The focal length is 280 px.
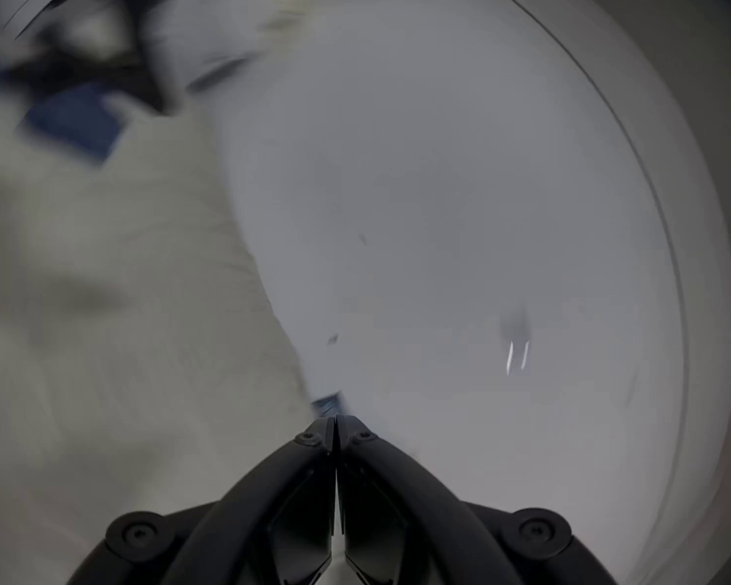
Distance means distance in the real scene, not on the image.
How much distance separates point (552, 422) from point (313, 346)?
4.199 ft

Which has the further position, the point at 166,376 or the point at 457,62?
the point at 457,62

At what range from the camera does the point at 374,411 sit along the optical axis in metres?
1.137

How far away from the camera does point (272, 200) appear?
1206mm

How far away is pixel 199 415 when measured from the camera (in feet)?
1.289

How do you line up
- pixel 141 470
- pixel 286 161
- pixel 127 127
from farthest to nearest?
pixel 286 161
pixel 127 127
pixel 141 470

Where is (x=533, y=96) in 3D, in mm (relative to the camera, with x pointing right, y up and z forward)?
(1031, 1164, 1217)

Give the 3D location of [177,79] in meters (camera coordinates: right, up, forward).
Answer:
(-0.568, 0.675, 0.568)

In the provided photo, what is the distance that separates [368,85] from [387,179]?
0.587 metres

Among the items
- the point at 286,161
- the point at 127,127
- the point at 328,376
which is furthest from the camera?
the point at 286,161

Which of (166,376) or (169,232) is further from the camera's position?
(169,232)

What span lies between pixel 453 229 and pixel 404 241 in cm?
23.6

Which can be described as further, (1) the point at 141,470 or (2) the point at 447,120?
(2) the point at 447,120

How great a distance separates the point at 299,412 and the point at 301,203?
2.923ft

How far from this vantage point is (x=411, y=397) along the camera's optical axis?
45.19 inches

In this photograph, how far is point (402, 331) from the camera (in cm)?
117.6

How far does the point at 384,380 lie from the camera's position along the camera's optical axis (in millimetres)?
1153

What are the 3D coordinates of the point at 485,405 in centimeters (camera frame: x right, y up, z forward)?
(55.8, -51.1, 115.1)

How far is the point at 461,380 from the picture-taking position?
1.162 m

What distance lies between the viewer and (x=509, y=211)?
3.969 ft

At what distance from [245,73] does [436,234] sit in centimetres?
147.1

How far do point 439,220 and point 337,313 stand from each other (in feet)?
2.010

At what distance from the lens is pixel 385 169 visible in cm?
121.5
